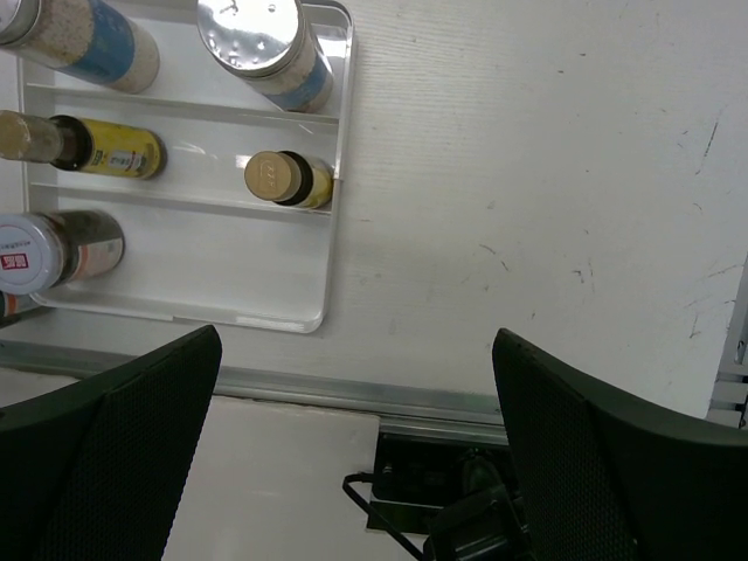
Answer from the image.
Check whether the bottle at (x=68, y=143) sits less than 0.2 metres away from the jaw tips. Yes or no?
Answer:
No.
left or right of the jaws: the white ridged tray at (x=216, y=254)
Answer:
Left.
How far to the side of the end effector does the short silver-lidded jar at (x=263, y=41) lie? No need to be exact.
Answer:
0.06 metres left.
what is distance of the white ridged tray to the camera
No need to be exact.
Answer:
Roughly 0.43 metres.
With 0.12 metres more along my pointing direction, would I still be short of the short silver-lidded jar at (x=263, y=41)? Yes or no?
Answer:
Yes.
